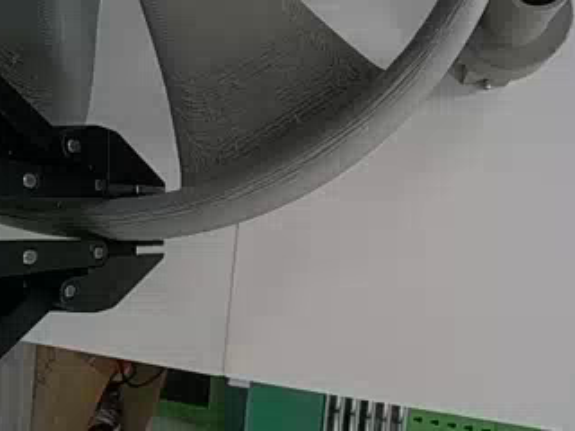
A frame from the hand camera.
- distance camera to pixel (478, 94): 0.31 m.
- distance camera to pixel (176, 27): 0.14 m.
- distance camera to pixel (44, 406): 0.77 m.
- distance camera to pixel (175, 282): 0.37 m.
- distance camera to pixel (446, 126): 0.32 m.
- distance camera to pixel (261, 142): 0.14 m.
